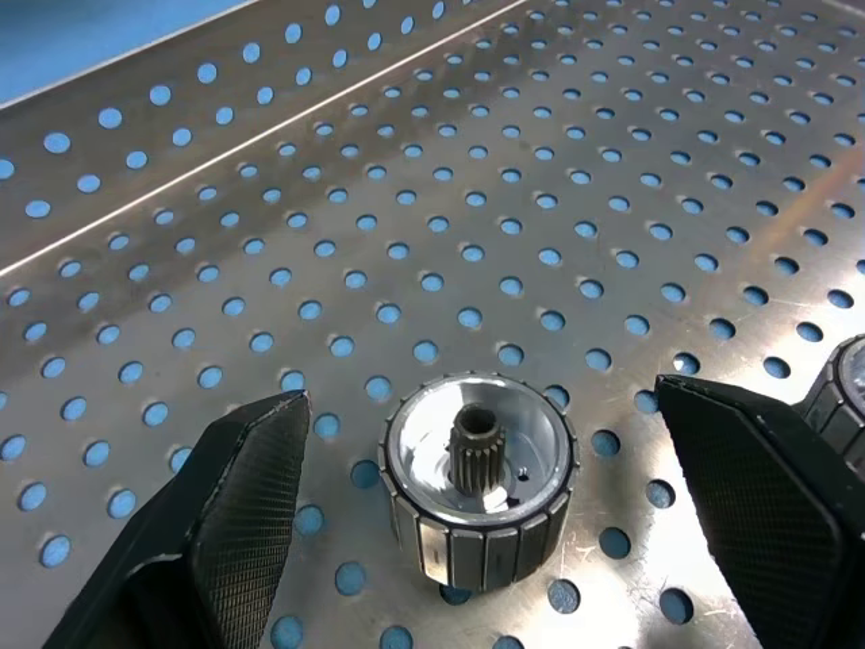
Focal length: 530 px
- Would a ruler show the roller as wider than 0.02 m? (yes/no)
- Yes.
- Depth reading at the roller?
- Estimated at 0.092 m.
